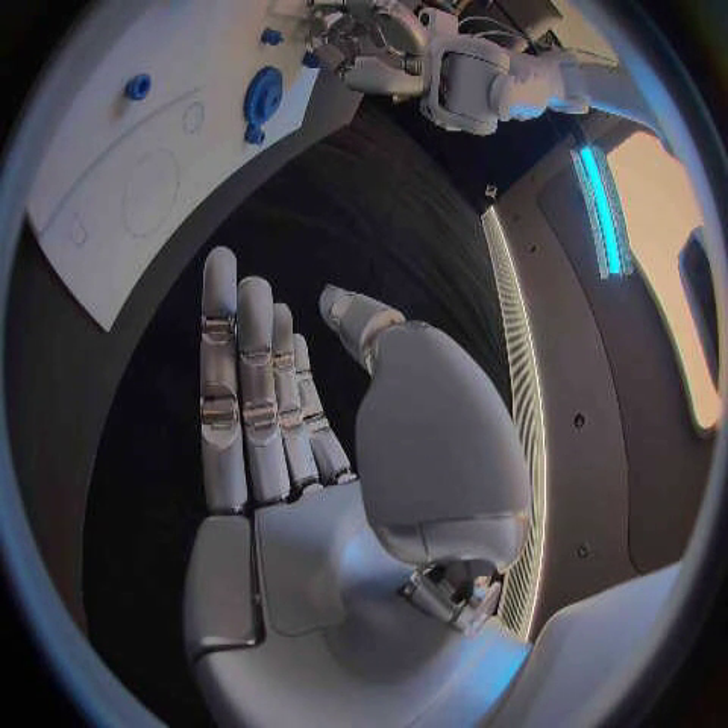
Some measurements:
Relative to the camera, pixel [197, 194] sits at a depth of 157 millimetres.
